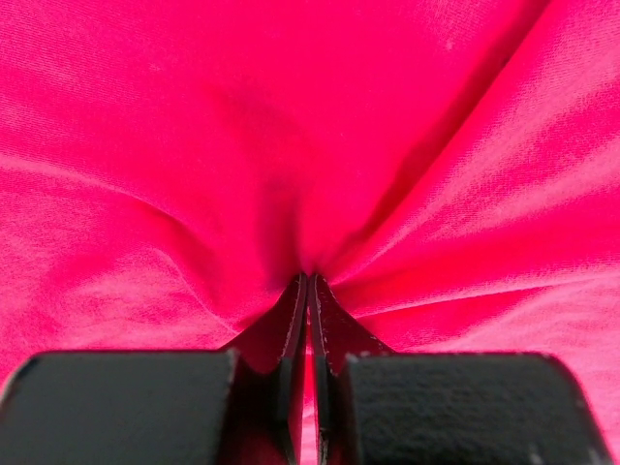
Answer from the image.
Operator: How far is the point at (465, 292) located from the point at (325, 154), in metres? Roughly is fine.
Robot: The estimated distance from the point at (325, 154) to the point at (465, 292) is 0.07 metres.
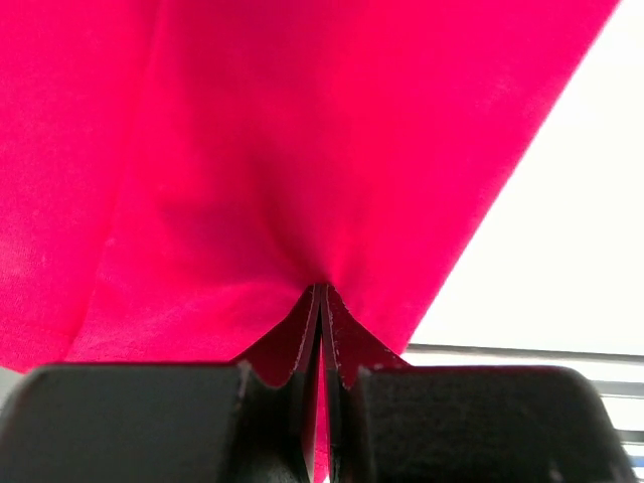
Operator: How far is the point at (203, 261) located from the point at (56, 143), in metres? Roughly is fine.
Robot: The estimated distance from the point at (56, 143) to the point at (203, 261) is 0.06 metres.
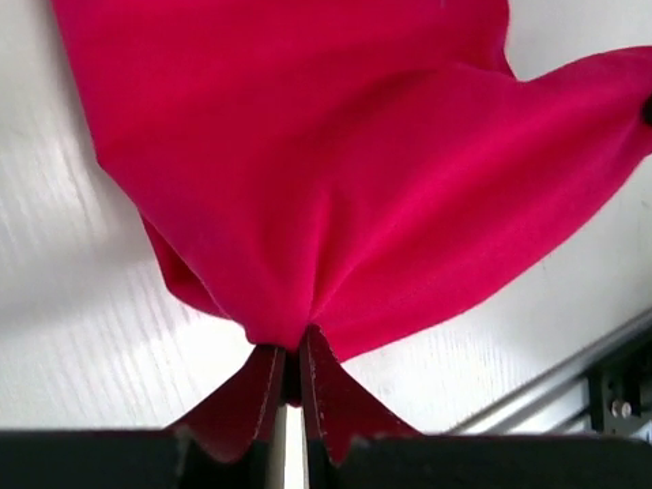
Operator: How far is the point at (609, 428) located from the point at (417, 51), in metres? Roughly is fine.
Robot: The estimated distance from the point at (417, 51) to the point at (609, 428) is 0.31 metres.
